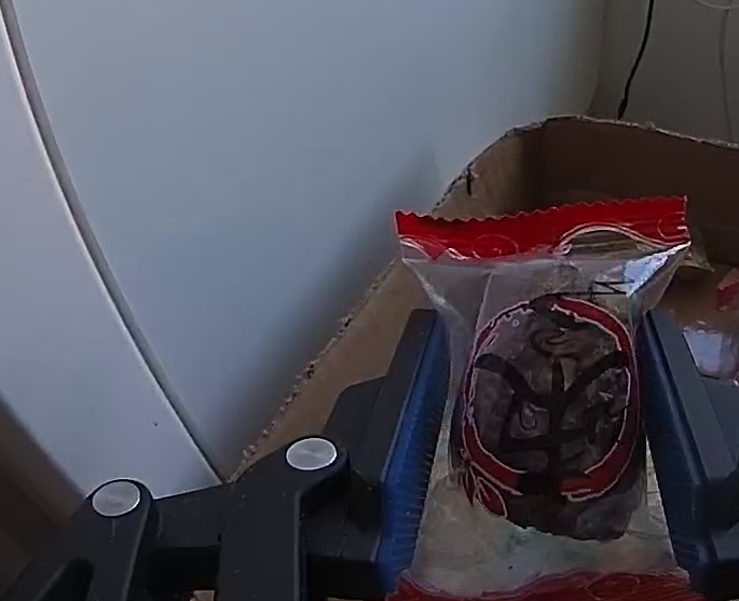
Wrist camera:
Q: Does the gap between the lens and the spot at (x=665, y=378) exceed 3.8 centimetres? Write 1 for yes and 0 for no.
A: 1
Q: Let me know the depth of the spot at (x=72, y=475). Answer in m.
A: Depth: 0.14 metres.
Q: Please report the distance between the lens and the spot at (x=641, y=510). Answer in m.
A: Looks like 0.09 metres.
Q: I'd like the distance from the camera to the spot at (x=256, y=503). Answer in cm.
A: Its depth is about 8 centimetres.
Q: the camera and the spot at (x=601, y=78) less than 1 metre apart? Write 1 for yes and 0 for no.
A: 1
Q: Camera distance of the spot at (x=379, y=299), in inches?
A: The camera is 9 inches from the spot at (x=379, y=299).
